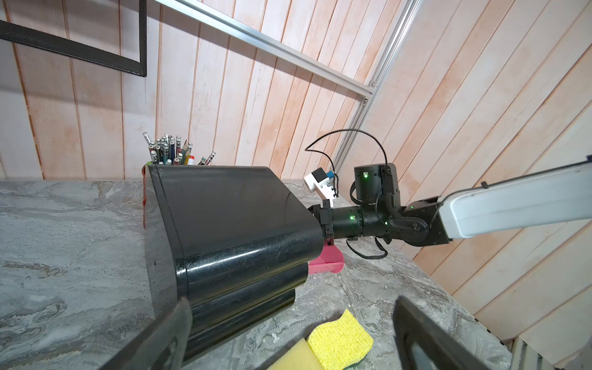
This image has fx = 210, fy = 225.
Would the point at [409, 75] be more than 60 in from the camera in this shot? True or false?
false
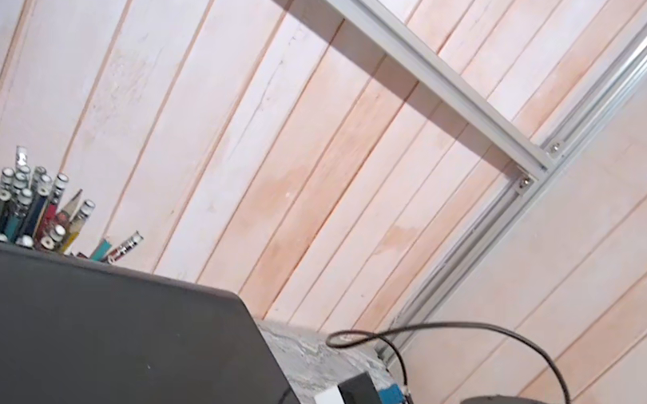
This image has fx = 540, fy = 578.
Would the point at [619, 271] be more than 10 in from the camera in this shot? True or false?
true
